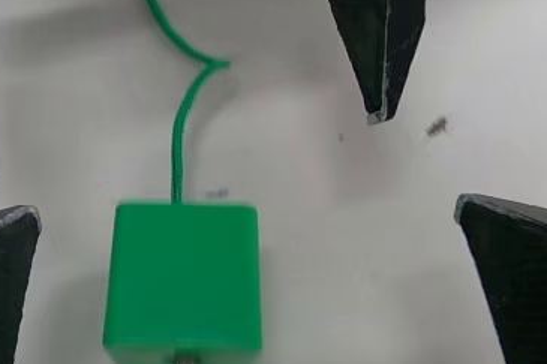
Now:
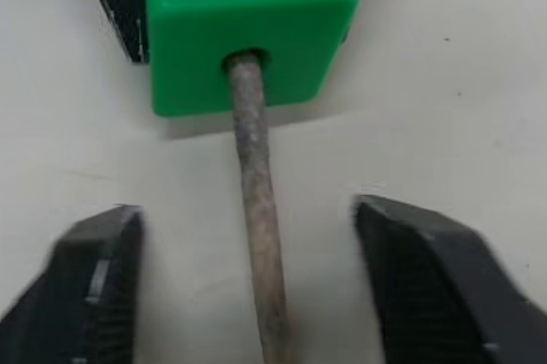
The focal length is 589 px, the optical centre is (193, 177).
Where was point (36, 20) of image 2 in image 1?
hidden
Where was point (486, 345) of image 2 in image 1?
on the gripper
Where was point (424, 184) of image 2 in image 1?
out of view
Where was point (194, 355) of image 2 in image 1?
out of view
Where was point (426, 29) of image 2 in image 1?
[351, 272]
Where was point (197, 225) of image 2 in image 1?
out of view
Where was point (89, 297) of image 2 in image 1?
on the gripper
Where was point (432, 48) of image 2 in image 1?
[356, 291]
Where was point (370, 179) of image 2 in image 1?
out of view
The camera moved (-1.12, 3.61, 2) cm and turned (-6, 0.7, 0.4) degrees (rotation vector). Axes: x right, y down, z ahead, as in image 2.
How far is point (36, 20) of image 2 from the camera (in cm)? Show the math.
Same point in image 1: hidden, so can't triangulate
Depth ≈ 11.5 cm
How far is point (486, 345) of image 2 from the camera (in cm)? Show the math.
Same point in image 1: it moves with the camera, so can't triangulate
Depth ≈ 6.0 cm
